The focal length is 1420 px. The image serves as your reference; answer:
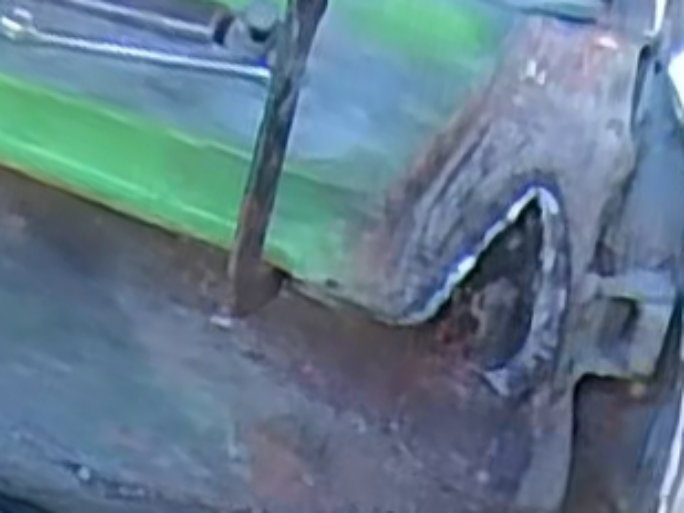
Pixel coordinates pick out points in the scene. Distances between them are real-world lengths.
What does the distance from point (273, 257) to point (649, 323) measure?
0.245 metres

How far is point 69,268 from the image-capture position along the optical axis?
2.195 feet

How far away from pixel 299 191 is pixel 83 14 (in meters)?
0.134

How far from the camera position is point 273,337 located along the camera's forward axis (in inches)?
26.45

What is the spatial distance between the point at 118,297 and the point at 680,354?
0.286 m

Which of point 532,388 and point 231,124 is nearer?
point 231,124

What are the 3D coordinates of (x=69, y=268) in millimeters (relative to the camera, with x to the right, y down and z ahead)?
(-128, 6, 669)

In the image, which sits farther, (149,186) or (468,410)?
(468,410)

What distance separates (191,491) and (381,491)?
88 mm

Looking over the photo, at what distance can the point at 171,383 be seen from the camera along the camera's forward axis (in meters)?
0.633

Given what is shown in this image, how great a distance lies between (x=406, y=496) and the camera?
62.0cm

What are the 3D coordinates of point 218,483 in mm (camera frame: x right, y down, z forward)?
(-51, 93, 587)

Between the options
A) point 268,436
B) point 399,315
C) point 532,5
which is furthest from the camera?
point 532,5

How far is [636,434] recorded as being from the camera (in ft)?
2.524

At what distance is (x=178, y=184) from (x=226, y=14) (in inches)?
4.02

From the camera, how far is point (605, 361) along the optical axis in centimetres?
73.4

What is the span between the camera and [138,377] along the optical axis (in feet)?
2.064

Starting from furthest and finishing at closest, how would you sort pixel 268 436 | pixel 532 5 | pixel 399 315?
pixel 532 5
pixel 268 436
pixel 399 315

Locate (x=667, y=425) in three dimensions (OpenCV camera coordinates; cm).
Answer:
(16.8, 8.7, 74.1)

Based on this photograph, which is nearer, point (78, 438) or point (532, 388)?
point (78, 438)

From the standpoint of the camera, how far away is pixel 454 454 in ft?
2.135

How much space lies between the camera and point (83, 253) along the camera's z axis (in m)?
0.678

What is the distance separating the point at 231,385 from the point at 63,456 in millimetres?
99
